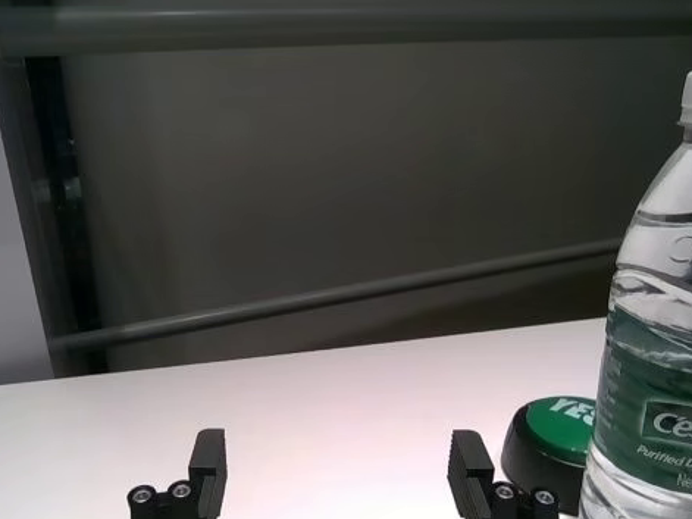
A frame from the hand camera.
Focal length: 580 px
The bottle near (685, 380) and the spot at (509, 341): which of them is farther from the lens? The spot at (509, 341).
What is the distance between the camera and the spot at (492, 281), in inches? 43.2 in.
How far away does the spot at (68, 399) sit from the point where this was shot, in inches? 16.8 in.
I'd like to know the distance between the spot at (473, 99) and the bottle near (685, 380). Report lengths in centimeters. 83.1 cm.
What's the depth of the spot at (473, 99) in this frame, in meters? 0.983 m.
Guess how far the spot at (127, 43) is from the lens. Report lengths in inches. 22.1 in.
